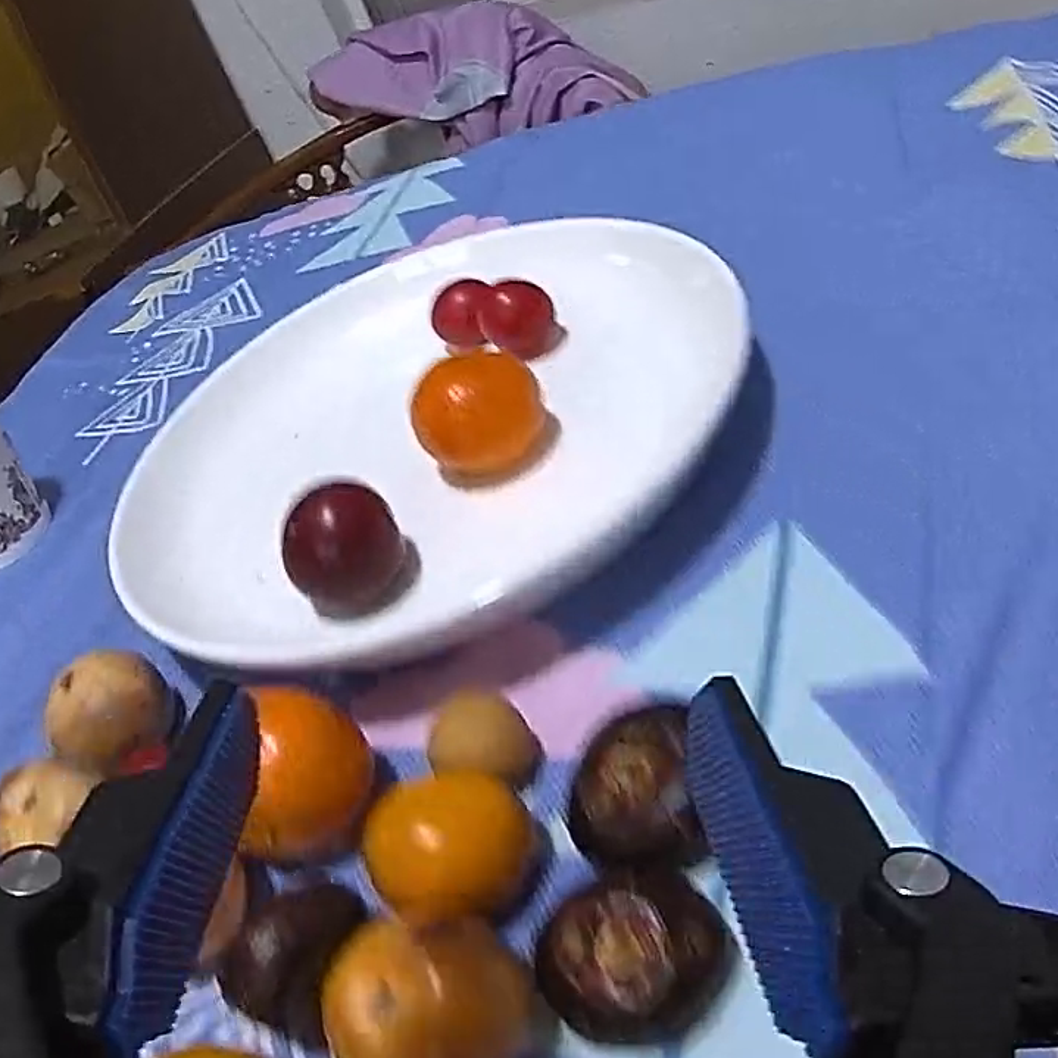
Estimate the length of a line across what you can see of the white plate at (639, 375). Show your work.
Physical size ≈ 24.3 cm
Edge pixels: (122, 604), (743, 293)
Size in pixels = √((743 - 122)² + (604 - 293)²) = 695 px
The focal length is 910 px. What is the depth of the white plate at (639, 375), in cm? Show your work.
Depth = focal length × physical size / size in pixels = 910 × 24.3 / 695 = 31.8 cm
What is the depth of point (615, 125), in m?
0.56
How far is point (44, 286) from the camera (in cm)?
118.9
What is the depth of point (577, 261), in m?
0.39
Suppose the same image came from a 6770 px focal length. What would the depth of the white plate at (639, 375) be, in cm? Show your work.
Depth = focal length × physical size / size in pixels = 6770 × 24.3 / 695 = 236.7 cm
